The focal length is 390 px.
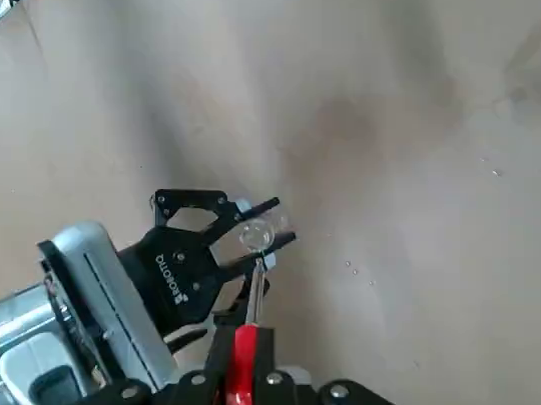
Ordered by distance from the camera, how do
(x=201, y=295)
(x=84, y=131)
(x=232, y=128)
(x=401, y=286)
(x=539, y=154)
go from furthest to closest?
(x=84, y=131) > (x=232, y=128) > (x=401, y=286) > (x=539, y=154) > (x=201, y=295)

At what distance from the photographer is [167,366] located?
22.4 cm

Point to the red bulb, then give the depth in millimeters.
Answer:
(242, 366), 129 millimeters

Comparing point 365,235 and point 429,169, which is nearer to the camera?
point 429,169

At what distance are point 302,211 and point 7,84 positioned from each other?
0.545m

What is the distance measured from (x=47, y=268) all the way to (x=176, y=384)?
0.139 m

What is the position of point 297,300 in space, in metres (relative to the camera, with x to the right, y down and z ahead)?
(0.035, 0.131, 0.512)

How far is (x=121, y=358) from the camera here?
0.210 meters

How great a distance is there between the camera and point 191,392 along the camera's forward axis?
0.101 metres

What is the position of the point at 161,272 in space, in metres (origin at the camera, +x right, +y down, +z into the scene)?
(-0.081, 0.053, 0.288)

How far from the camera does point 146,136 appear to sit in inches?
21.49

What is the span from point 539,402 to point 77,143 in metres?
0.699

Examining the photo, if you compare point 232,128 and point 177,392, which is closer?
point 177,392

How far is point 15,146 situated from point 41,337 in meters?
0.567

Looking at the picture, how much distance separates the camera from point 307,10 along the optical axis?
1.345 feet

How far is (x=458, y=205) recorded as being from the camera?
1.306 ft

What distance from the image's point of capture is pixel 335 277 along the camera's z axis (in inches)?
18.89

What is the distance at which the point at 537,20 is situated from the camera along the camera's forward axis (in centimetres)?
33.2
